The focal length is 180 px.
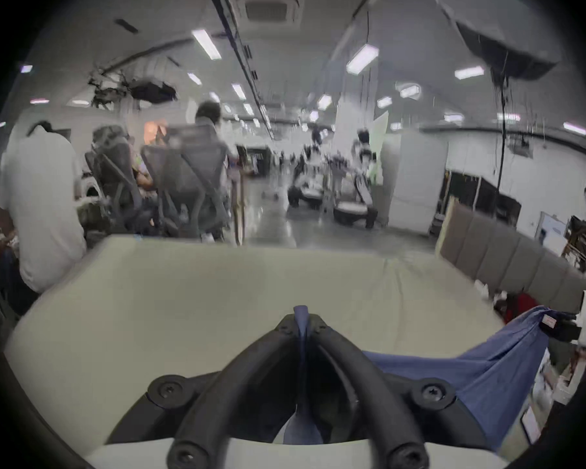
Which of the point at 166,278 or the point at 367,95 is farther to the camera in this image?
the point at 367,95

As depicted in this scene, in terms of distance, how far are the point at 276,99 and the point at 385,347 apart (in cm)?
809.1

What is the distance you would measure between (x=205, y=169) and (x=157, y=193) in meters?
0.369

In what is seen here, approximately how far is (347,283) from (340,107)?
5.969 meters

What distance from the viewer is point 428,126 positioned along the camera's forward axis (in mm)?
5446

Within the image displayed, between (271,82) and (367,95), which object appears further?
(271,82)

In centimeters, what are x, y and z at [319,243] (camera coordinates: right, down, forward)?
(31.2, 11.0, 217.5)

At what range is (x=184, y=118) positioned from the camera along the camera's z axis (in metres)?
4.805

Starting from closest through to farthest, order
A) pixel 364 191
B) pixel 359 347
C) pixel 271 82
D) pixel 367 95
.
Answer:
pixel 359 347, pixel 364 191, pixel 367 95, pixel 271 82

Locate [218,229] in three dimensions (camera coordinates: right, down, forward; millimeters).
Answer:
(-529, -37, 1251)

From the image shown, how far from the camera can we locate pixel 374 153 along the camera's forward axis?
8.077 feet

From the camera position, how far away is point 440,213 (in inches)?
137.99

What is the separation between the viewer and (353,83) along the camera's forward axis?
4.312 meters

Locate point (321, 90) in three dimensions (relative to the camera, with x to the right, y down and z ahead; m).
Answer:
(1.003, -5.351, 5.480)

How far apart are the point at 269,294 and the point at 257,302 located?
1.99 inches

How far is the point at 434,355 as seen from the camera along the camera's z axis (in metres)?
0.315

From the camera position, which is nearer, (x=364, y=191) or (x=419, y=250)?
(x=419, y=250)

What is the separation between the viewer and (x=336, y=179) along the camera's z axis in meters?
3.654

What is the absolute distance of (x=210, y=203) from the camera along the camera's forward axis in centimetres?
108.0

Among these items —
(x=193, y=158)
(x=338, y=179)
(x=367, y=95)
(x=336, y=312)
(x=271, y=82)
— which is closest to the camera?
(x=336, y=312)

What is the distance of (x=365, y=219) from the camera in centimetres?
274.5

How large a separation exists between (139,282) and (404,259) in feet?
3.743

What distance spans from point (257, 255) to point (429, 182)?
3.228m
